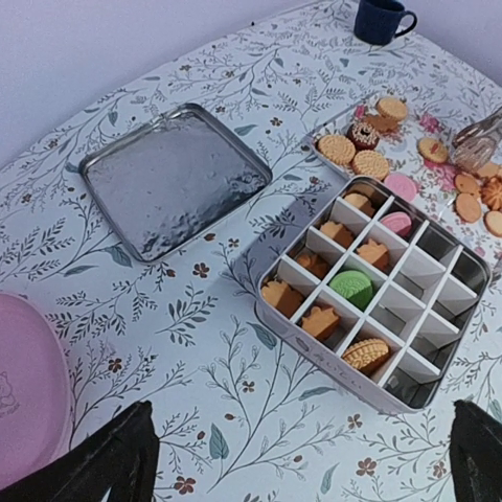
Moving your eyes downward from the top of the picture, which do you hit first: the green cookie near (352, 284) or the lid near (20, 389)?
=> the green cookie
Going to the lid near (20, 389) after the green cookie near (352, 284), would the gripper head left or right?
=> left
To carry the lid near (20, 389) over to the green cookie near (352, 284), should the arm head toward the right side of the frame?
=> yes
